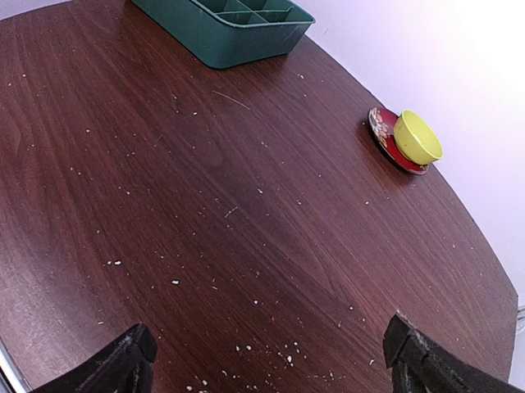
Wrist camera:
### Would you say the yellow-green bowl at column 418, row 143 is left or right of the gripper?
right

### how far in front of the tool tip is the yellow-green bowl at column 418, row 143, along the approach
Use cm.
35

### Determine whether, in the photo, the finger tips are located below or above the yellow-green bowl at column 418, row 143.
below

